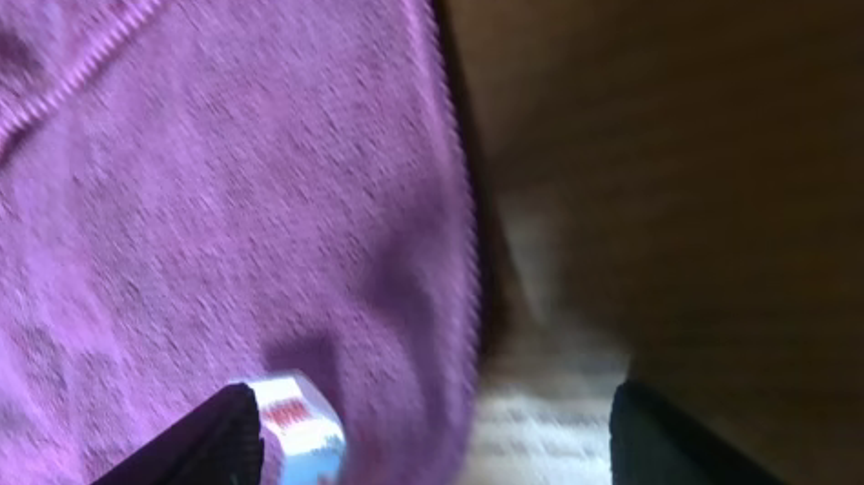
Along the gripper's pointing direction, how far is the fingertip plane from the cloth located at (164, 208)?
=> It's 5.5 cm.
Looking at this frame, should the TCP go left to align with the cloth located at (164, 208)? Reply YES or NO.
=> YES
